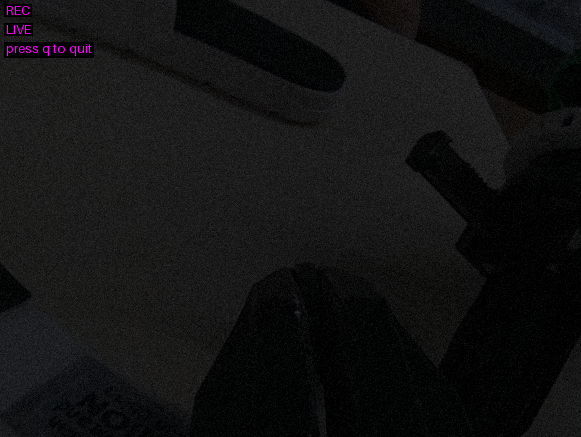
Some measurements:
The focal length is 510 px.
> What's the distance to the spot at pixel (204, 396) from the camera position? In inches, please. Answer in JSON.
{"result_in": 2.8}
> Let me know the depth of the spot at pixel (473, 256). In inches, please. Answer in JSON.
{"result_in": 7.5}
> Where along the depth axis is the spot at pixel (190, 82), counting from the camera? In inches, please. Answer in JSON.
{"result_in": 12.7}
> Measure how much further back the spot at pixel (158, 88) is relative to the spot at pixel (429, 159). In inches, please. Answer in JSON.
{"result_in": 5.4}
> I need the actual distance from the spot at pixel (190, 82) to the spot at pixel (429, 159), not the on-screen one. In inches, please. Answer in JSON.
{"result_in": 8.0}
